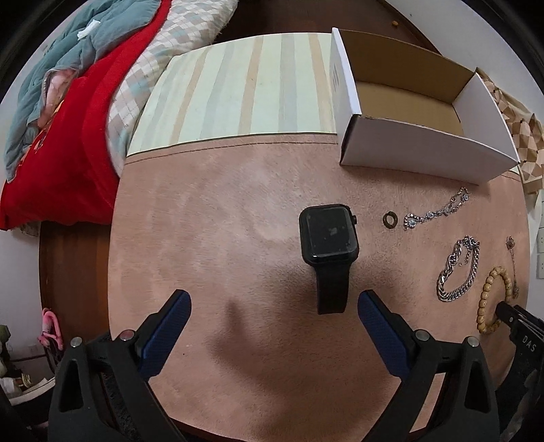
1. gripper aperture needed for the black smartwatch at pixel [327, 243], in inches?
1.2 inches
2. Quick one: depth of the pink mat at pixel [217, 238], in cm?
17.5 centimeters
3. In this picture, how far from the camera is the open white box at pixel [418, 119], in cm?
16.3 centimeters
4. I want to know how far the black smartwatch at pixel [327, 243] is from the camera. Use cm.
11.6 centimeters
